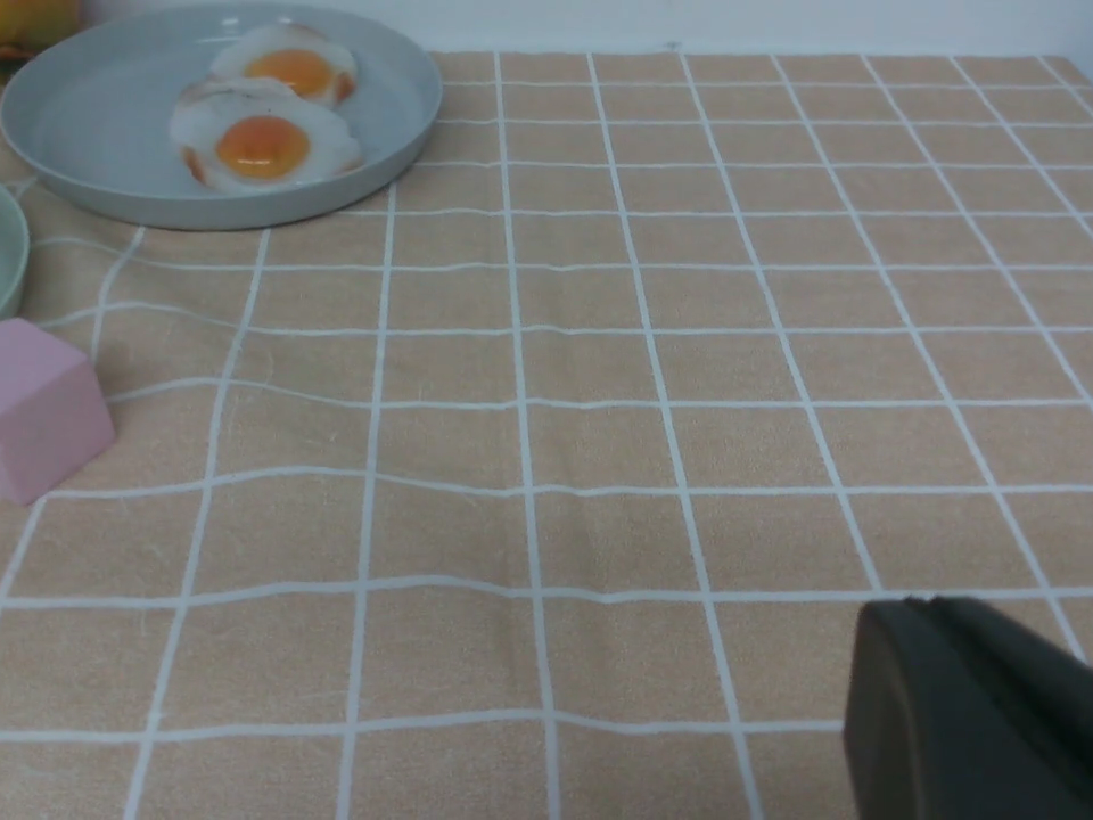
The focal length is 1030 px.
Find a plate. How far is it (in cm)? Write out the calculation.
Location: (89, 98)
Edges: (0, 122), (436, 111)
Apparent span = √((436 − 0)² + (122 − 111)²) = 436 px
Real span ≈ 18.2 cm
Distance = focal length × real span / apparent span = 1030 × 18.2 / 436 = 43.0 cm
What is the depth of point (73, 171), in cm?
42.5
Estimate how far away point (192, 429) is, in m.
0.322
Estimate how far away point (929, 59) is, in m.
0.538
